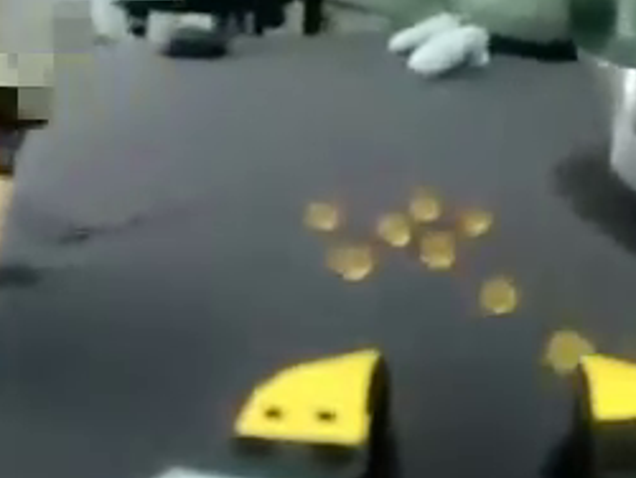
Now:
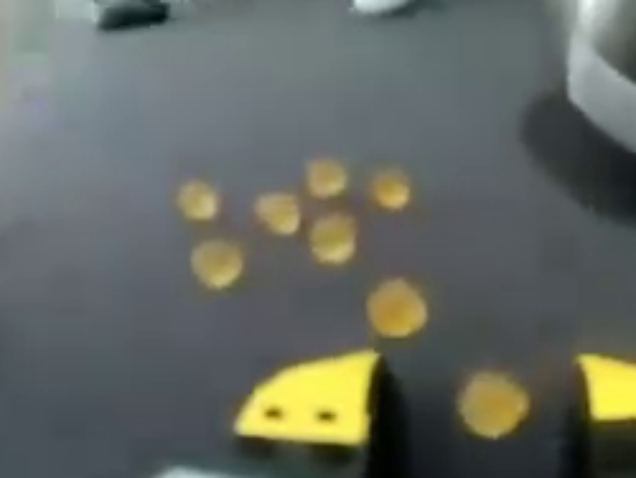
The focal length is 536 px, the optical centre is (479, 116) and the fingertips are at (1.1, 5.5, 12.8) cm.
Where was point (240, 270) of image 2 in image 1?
[370, 269]
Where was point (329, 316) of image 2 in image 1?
[432, 309]
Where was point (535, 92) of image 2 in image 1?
[575, 154]
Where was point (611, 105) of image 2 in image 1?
out of view
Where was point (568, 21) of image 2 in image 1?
[615, 108]
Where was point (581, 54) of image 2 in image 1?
[622, 132]
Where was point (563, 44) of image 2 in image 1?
[610, 123]
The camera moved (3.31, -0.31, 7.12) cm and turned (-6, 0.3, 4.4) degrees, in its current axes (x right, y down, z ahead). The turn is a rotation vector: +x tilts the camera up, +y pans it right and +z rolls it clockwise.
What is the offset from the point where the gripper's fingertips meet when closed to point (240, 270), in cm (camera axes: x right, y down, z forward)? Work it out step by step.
In image 1: (370, 269)
Lens distortion: too large to triangulate
Estimated depth ≈ 16.0 cm
Right of the camera ≈ -7.9 cm
Down from the camera ≈ 5.1 cm
From the fingertips = (right, down, depth) − fingertips = (-7.9, 5.1, 16.0) − (1.1, 5.5, 12.8) = (-9.0, -0.4, 3.2) cm
Would closing now pinch that exact spot? no
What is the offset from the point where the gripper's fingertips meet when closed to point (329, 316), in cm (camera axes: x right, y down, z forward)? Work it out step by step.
In image 1: (432, 309)
Lens distortion: too large to triangulate
Estimated depth ≈ 14.4 cm
Right of the camera ≈ -4.4 cm
Down from the camera ≈ 5.8 cm
From the fingertips = (right, down, depth) − fingertips = (-4.4, 5.8, 14.4) − (1.1, 5.5, 12.8) = (-5.5, 0.3, 1.6) cm
Would closing now pinch that exact spot? no
